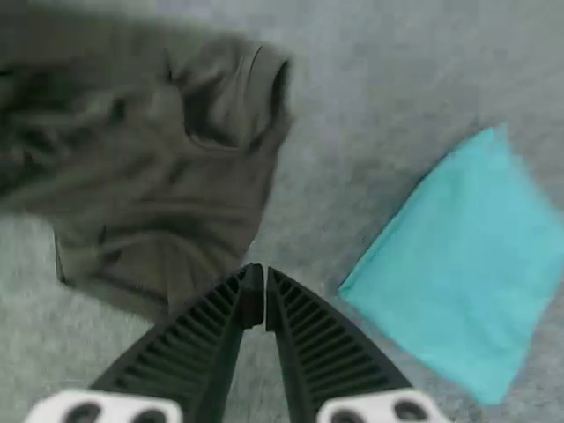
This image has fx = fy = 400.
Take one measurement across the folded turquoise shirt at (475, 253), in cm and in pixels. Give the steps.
Actual size ≈ 15.3 cm
Edge pixels: (406, 200), (545, 308)
Size in the image = √((545 − 406)² + (308 − 200)²) = 176 px
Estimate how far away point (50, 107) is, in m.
0.269
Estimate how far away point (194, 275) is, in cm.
28.5
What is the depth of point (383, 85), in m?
0.329
